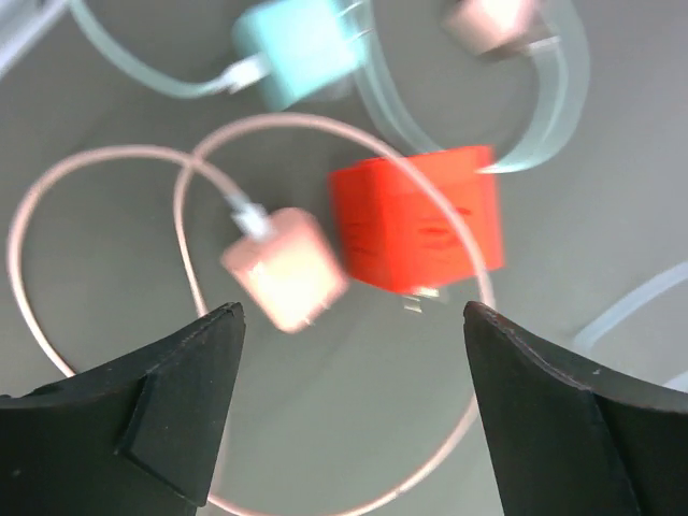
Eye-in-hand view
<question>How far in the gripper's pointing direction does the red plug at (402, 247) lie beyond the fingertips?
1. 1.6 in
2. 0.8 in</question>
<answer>1</answer>
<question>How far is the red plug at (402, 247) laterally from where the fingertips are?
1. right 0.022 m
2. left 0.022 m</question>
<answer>1</answer>
